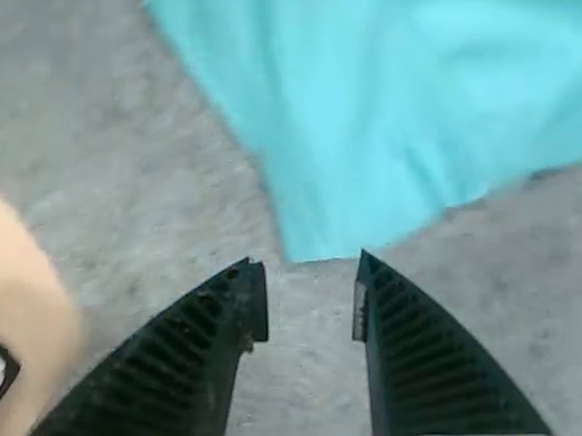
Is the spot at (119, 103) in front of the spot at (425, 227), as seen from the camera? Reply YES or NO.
YES

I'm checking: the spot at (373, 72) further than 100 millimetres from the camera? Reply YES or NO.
YES

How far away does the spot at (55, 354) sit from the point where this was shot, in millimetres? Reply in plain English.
The camera sees the spot at (55, 354) at a depth of 251 millimetres.

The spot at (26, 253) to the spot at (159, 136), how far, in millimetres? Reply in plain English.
A straight line from the spot at (26, 253) to the spot at (159, 136) would be 70 millimetres long.

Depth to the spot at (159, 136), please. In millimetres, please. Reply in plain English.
The depth at the spot at (159, 136) is 220 millimetres.

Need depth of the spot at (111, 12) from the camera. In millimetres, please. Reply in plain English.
Seen from the camera, the spot at (111, 12) lies at a depth of 201 millimetres.

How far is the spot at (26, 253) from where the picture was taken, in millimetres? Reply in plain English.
By my estimate, the spot at (26, 253) is 233 millimetres from the camera.

